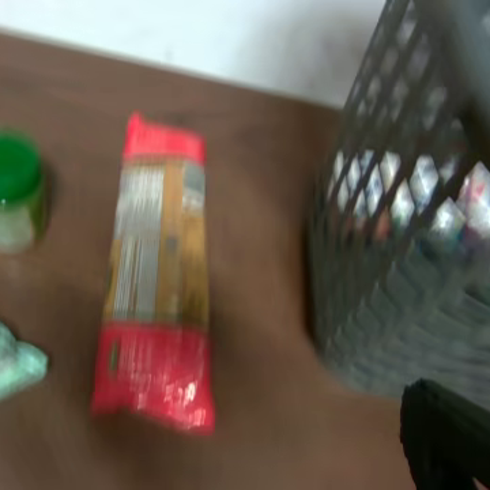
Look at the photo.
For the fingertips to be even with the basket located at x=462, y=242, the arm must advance 4.4 inches.
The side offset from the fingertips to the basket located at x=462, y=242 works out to 5.0 inches right.
